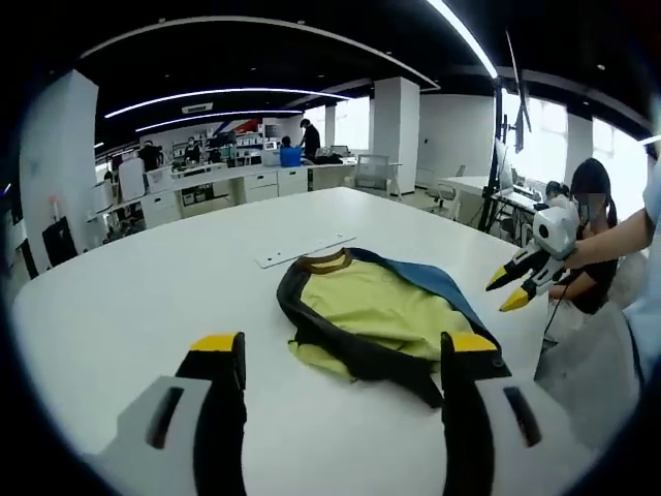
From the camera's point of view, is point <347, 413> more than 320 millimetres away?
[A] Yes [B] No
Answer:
B
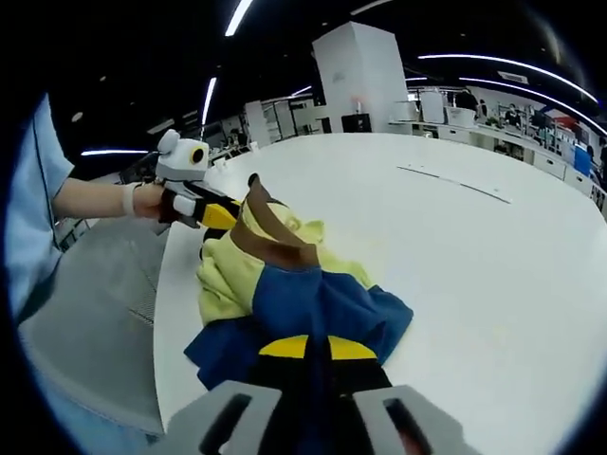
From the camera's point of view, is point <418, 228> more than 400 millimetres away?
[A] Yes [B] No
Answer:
B
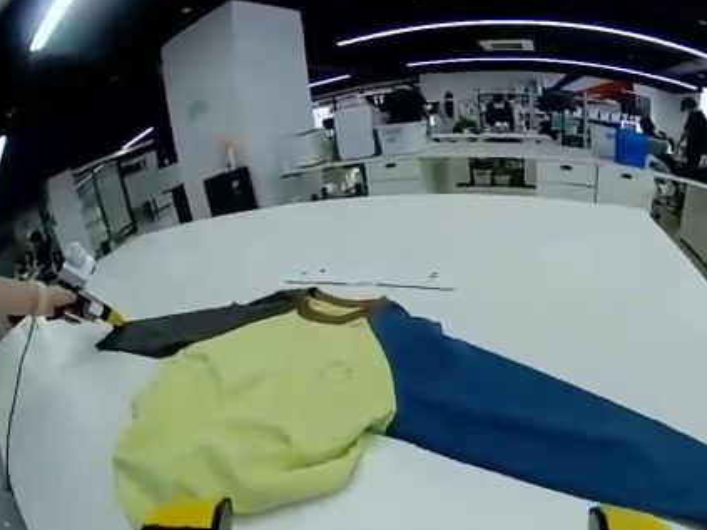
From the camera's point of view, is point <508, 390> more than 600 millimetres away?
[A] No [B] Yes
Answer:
A
